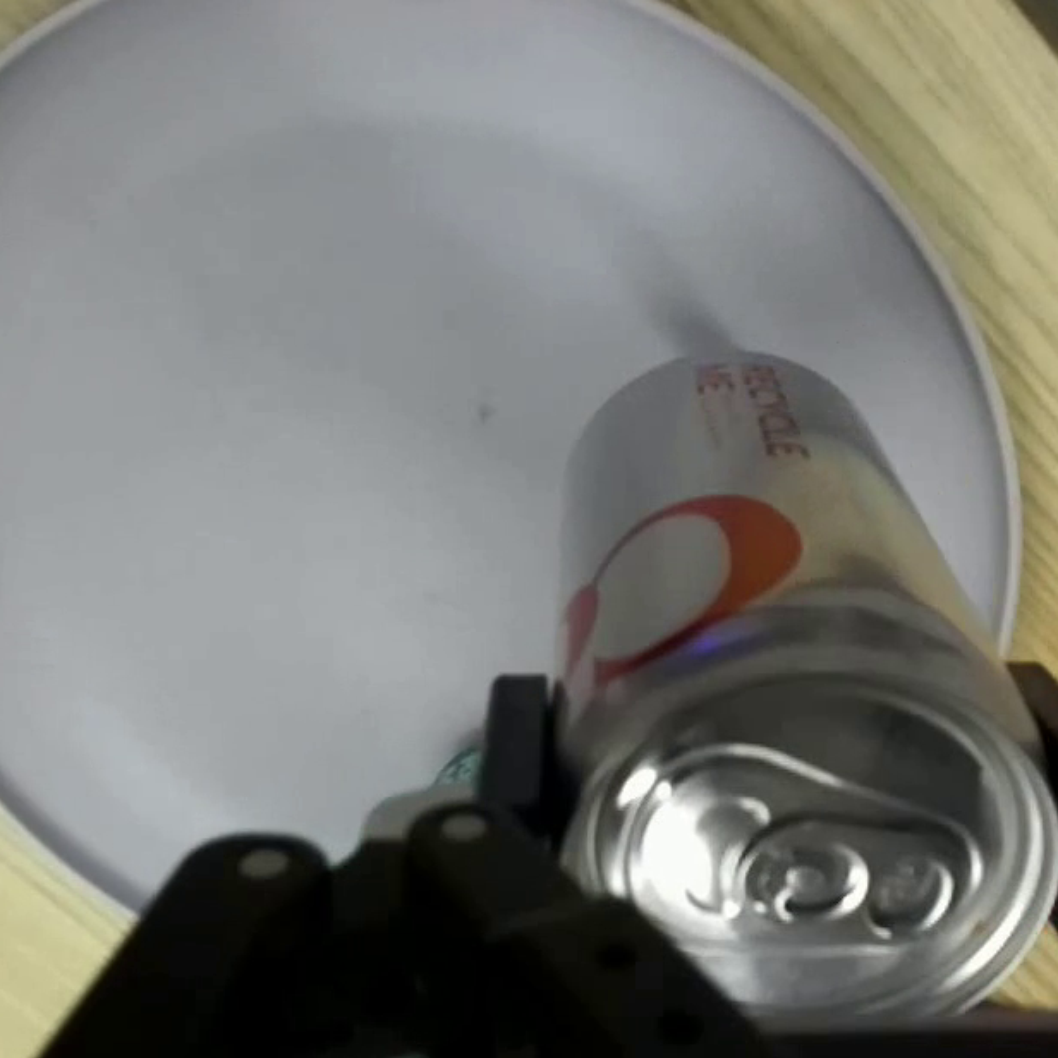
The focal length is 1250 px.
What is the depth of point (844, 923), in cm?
14.0
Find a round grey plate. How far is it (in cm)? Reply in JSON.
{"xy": [299, 237], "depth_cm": 25.9}
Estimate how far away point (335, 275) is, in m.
0.263
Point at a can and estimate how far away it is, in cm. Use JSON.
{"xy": [820, 821], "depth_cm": 13.6}
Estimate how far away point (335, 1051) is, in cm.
11.6
